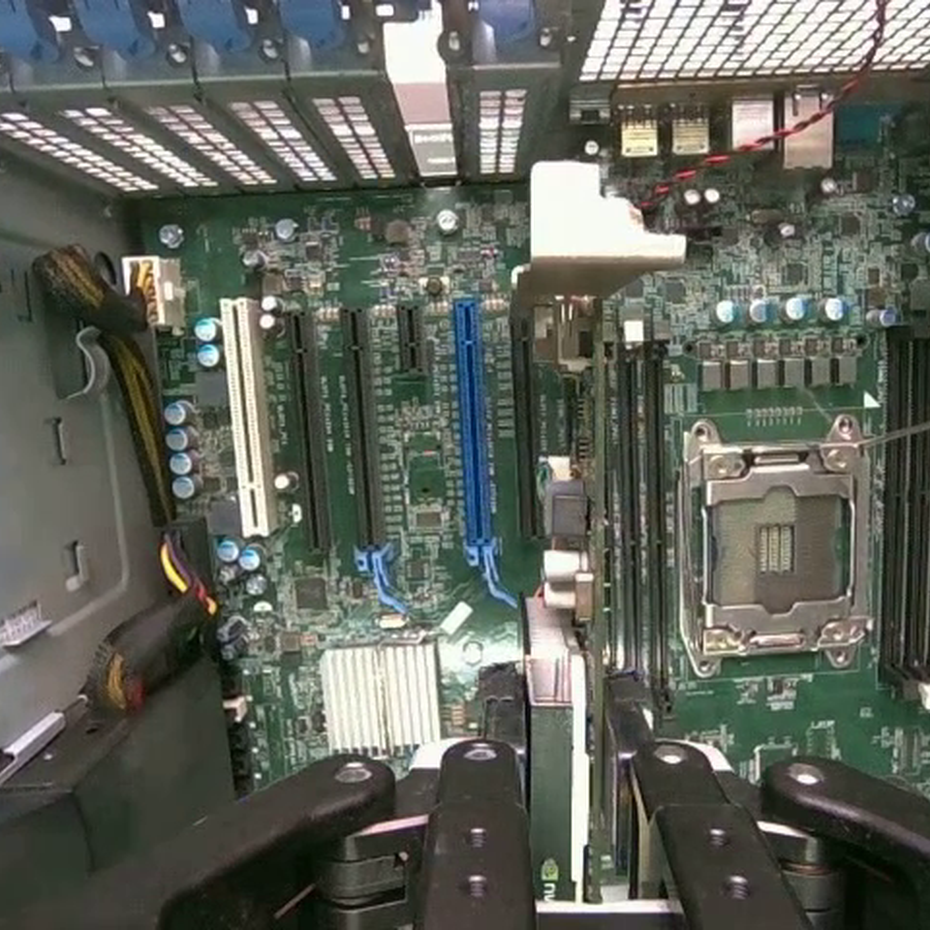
Would the empty processor socket be on the right or left hand side of a person facing the camera head-on?
Left
If you pull the empty processor socket toward the centre of the photo, on which side of it are you, right or left?
Left
